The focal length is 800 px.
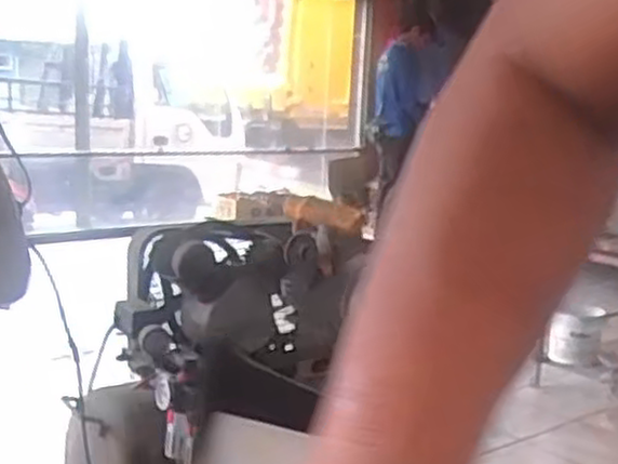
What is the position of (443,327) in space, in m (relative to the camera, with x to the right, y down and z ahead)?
(0.048, 0.034, 0.290)

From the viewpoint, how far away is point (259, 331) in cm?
183.3

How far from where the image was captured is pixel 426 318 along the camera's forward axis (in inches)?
11.57

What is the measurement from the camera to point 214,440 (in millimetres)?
351

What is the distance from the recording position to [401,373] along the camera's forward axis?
0.29 meters

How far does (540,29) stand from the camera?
335 mm

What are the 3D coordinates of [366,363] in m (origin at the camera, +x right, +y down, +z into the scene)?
(0.021, 0.049, 0.298)

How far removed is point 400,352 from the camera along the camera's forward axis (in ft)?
0.96

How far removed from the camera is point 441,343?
0.29 m

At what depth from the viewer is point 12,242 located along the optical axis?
0.93m

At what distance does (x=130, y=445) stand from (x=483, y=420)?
4.467 ft

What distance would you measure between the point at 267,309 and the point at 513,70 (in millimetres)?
1522

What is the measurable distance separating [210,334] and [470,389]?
1.47 m

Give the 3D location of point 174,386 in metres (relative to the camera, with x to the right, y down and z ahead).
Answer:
(-0.257, 0.294, 1.503)

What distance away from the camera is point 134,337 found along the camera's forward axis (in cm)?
167.8
